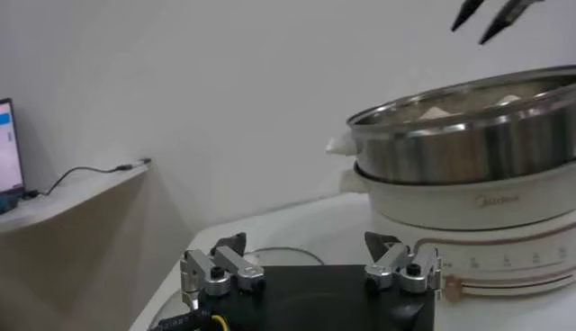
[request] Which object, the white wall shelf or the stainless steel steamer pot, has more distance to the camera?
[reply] the white wall shelf
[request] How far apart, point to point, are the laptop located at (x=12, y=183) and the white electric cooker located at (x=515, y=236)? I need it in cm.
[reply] 100.0cm
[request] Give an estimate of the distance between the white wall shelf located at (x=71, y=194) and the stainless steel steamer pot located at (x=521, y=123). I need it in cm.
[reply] 70.5cm
